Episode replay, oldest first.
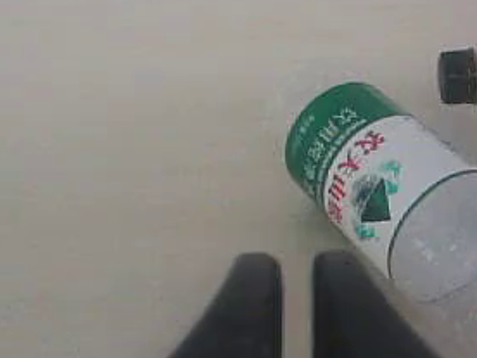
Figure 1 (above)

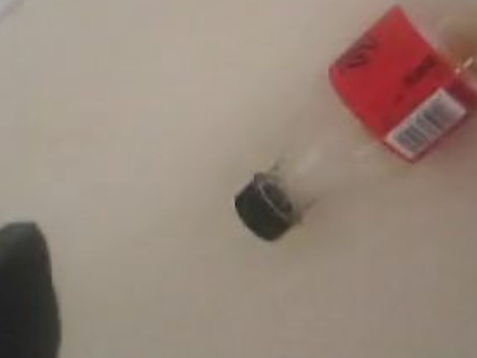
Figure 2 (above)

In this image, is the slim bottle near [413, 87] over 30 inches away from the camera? nope
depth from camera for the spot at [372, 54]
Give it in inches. 15 inches
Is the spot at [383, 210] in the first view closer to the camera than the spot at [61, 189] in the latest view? yep
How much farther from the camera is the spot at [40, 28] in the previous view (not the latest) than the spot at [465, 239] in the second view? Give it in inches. 9 inches
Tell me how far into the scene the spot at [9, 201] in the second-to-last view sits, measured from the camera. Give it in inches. 18 inches
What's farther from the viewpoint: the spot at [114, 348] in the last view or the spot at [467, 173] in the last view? the spot at [114, 348] in the last view
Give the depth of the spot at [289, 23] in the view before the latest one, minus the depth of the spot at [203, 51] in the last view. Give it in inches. 5 inches
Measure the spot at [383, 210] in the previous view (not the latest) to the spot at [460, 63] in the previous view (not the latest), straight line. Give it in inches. 6 inches
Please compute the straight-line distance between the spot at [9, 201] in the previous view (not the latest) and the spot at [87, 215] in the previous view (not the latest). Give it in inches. 2 inches
